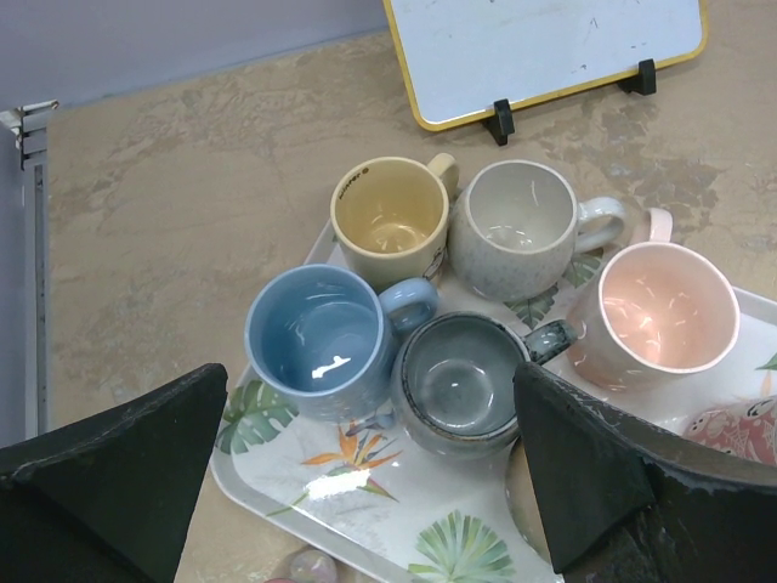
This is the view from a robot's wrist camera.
<question>Reading the camera's view from left to right, is the gripper reached after the grey-blue cup at pixel (452, 379)?</question>
<answer>no</answer>
<question>Turn the image a quarter turn counterclockwise. Which of the yellow cup at pixel (390, 209) or the grey-blue cup at pixel (452, 379) would then be further right?</question>
<answer>the grey-blue cup</answer>
<question>If the photo is rotated 90 degrees clockwise, which ends up farther right: the light blue cup at pixel (322, 343) or the yellow cup at pixel (390, 209)?</question>
<answer>the yellow cup</answer>
<question>Would moving the light blue cup at pixel (322, 343) rightward in the camera view bring it horizontally closer to the grey-blue cup at pixel (452, 379)?</question>
<answer>yes</answer>
<question>I want to add a text label beside the light blue cup at pixel (322, 343) on its side away from the gripper. Should it go to the right or left of the light blue cup at pixel (322, 343)?</question>
<answer>left</answer>
